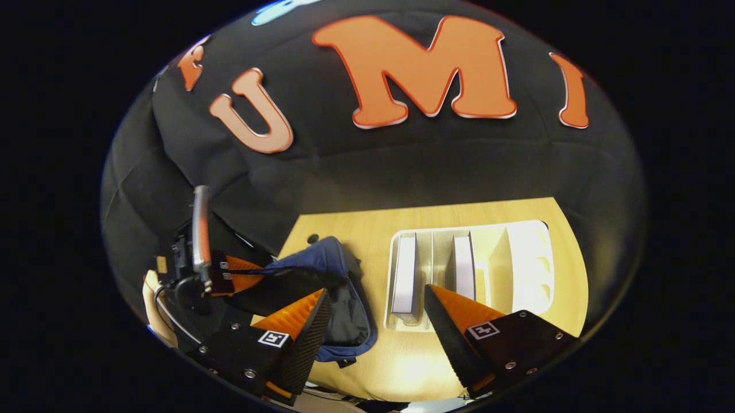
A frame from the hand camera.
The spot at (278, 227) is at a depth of 72.9 centimeters.
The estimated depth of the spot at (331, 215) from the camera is 76.8 centimeters.
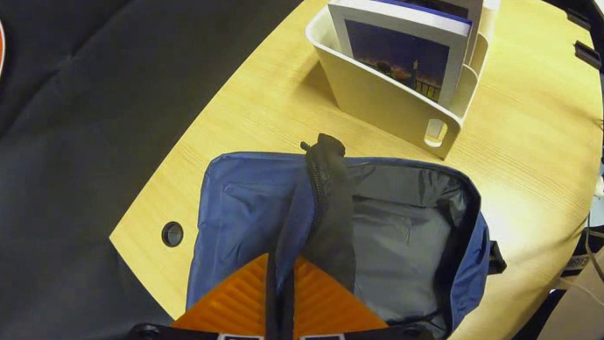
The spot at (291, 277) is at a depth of 12.1 centimeters.
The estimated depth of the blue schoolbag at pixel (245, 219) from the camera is 37.1 centimeters.
